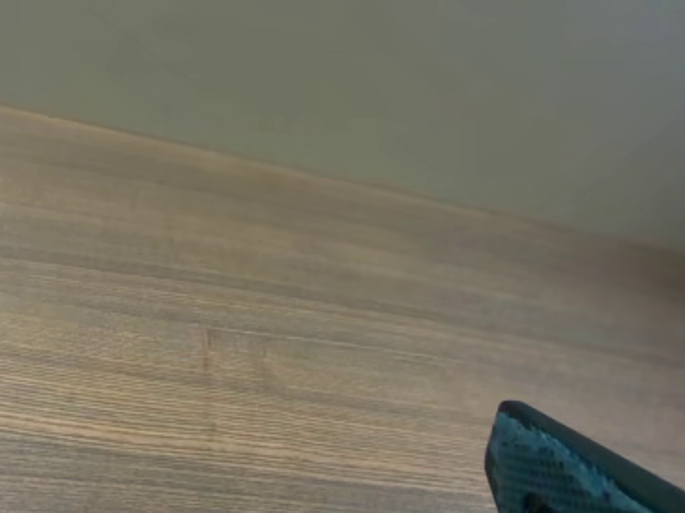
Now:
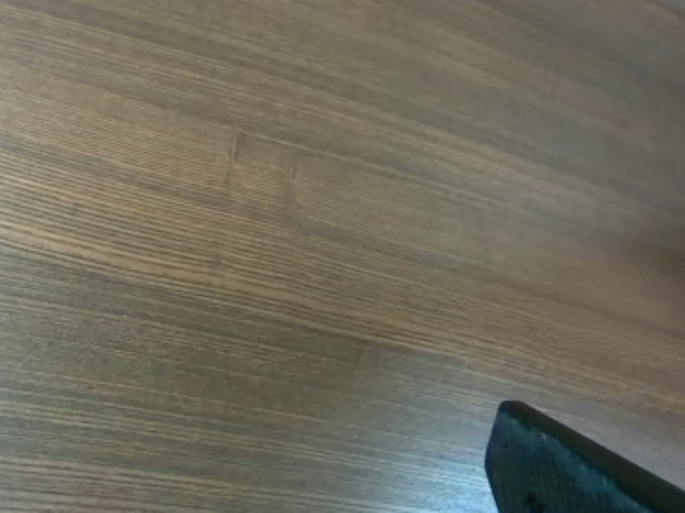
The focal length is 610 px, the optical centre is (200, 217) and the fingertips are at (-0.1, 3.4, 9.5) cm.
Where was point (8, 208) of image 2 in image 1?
[8, 401]
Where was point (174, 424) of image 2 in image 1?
out of view
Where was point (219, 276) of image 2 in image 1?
[218, 441]
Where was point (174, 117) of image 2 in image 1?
[149, 321]
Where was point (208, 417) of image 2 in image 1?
out of view
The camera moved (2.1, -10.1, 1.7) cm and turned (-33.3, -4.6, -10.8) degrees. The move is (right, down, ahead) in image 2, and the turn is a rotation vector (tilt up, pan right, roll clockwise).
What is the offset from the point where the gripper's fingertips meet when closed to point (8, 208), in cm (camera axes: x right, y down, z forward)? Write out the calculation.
Same point in image 1: (8, 401)
Lens distortion: small
With the camera's turn undone = (8, 401) rotated by (33.3, 4.6, 10.8) degrees = (63, 3)
Parallax in y = 3 - 208 = -205 px
Pixels from centre = 3 - 217 = -214 px
Depth = (focal length × move down - pixels from centre × move ahead) / parallax = (610 × (-10.1) - (-214) × 1.7) / (-205) = (-6161 - (-363.8)) / (-205) = -5797.2 / (-205) = 28.3 cm
Right of the camera = (x - centre x) × depth / focal length = (8 - 200) × 28.3 / 610 = -8.9 cm
Down from the camera = (y - centre y) × depth / focal length = (208 - 217) × 28.3 / 610 = -0.4 cm
Offset = (right, down, depth) - fingertips = (-8.9, -0.4, 28.3) - (-0.1, 3.4, 9.5) = (-8.8, -3.8, 18.8) cm
Between the fingers? no
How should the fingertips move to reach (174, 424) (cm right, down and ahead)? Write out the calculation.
Same point in image 1: out of view, so can't triangulate
Estimated depth ≈ 27.2 cm
Right of the camera = (x - centre x) × depth / focal length = (174 - 200) × 27.2 / 610 = -1.2 cm
Down from the camera = (y - centre y) × depth / focal length = (424 - 217) × 27.2 / 610 = 9.2 cm
Offset = (right, down, depth) - fingertips = (-1.2, 9.2, 27.2) - (-0.1, 3.4, 9.5) = (-1.1, 5.8, 17.7) cm
Between the fingers? no
